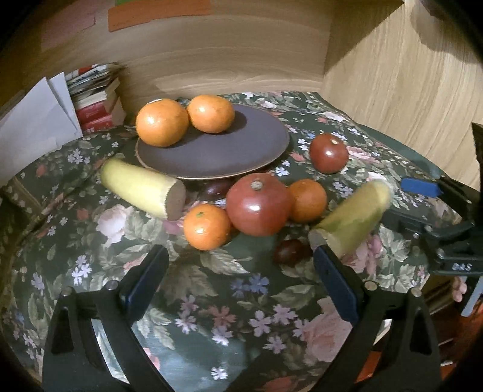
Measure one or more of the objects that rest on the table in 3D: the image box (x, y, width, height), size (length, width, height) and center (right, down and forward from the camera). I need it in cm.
1. large red tomato: [226, 173, 67, 64]; [3.9, 3.9, 3.6]; [1.2, 1.1, 13.2] cm

